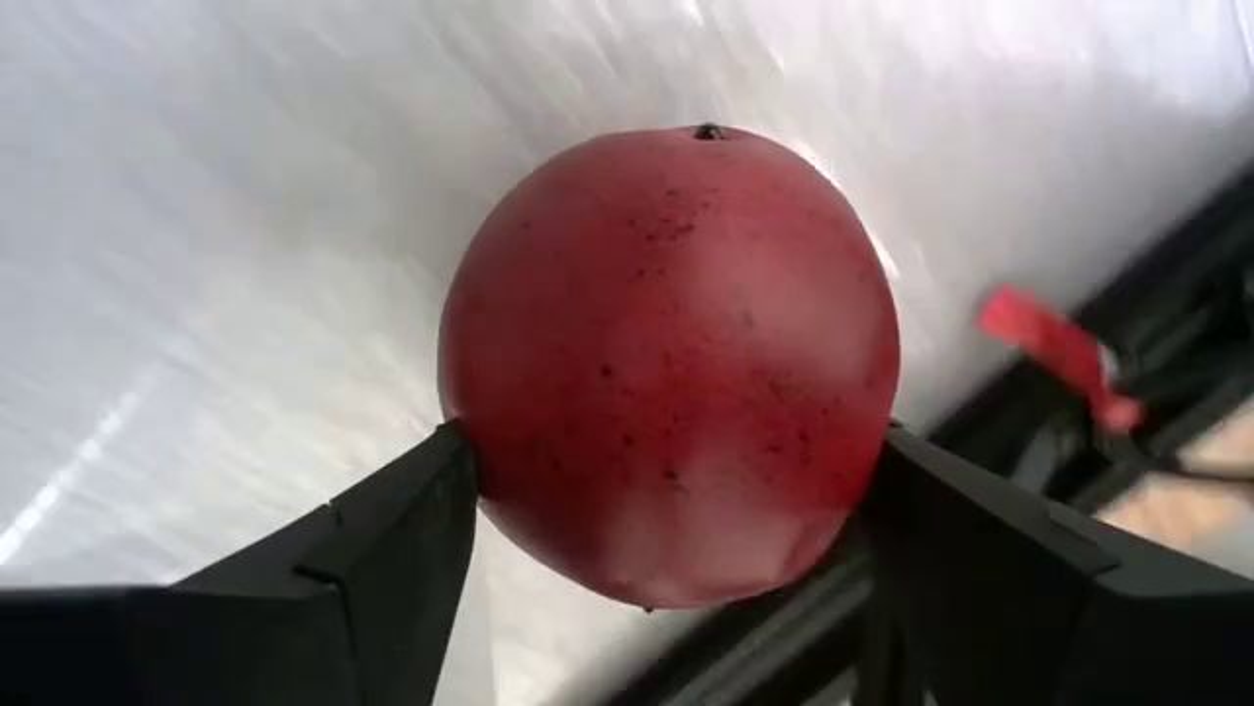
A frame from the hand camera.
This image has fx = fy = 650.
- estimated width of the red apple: 7 cm
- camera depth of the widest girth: 9 cm
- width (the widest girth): 7 cm
